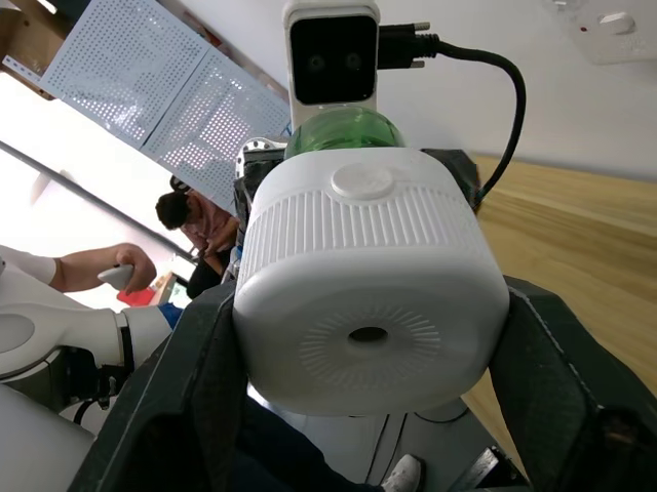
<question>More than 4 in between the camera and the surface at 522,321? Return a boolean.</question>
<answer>false</answer>
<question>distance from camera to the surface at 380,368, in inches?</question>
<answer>3.5 in</answer>
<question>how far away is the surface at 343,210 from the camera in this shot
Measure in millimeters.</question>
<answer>82 mm</answer>
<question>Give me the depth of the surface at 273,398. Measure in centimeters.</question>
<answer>9.3 cm</answer>
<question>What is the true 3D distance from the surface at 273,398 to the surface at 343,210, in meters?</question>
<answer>0.047 m</answer>
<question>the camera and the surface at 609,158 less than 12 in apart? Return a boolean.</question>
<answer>false</answer>
